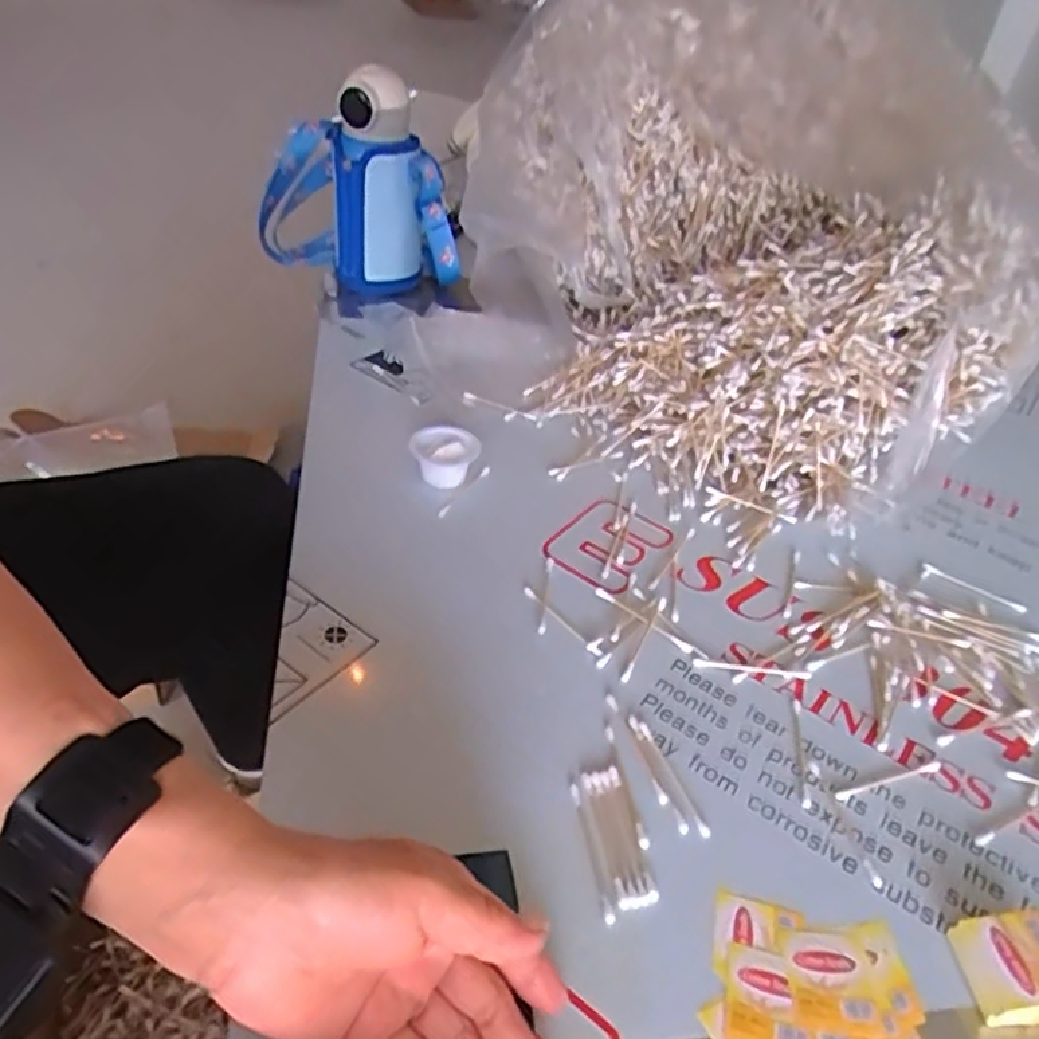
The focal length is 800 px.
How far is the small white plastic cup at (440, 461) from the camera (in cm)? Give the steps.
Endpoints: (409, 449), (481, 449)
True size ≈ 5.7 cm
Size in the image = 481 - 409 = 72 px
Distance from the camera = focal length · true size / size in the image = 800 · 5.7 / 72 = 63.3 cm
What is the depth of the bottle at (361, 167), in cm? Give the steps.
Endpoints: (364, 64), (364, 299)
True size ≈ 24.9 cm
Size in the image = 299 - 64 = 235 px
Distance from the camera = focal length · true size / size in the image = 800 · 24.9 / 235 = 84.8 cm
